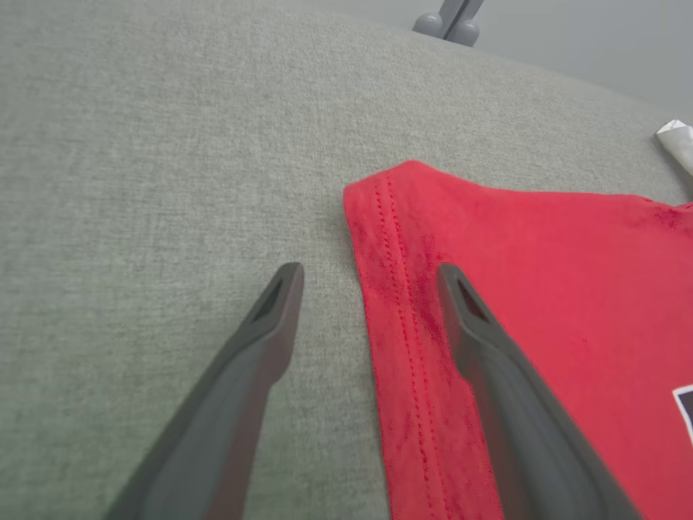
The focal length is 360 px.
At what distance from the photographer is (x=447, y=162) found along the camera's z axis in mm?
179

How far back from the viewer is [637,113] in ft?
0.92

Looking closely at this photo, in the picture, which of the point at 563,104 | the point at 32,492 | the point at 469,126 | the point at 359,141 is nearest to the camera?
the point at 32,492

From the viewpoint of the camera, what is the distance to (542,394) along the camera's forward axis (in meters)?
0.06

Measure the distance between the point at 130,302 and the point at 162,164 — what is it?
0.06 metres

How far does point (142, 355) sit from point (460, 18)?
60.1 centimetres

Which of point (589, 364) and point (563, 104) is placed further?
point (563, 104)

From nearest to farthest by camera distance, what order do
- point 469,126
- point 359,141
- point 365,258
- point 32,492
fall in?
point 32,492, point 365,258, point 359,141, point 469,126

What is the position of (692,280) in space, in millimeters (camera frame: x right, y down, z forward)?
(195, 12, 179)

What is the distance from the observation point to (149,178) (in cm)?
13.6

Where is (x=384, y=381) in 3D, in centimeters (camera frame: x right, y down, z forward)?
(1.3, 4.0, 11.9)

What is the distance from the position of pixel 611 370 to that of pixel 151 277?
182 mm

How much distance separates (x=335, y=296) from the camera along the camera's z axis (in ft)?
0.43

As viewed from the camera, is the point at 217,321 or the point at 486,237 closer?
the point at 217,321

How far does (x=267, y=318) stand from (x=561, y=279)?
0.14 m

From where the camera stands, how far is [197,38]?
0.591 feet

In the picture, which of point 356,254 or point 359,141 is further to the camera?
point 359,141

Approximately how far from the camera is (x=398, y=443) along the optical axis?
112mm

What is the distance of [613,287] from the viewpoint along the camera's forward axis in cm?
16.3

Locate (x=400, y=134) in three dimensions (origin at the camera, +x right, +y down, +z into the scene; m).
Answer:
(0.028, -0.065, 0.180)

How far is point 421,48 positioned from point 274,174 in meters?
0.16

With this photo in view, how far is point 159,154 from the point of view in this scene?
0.14 meters

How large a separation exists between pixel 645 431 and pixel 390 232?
5.22 inches
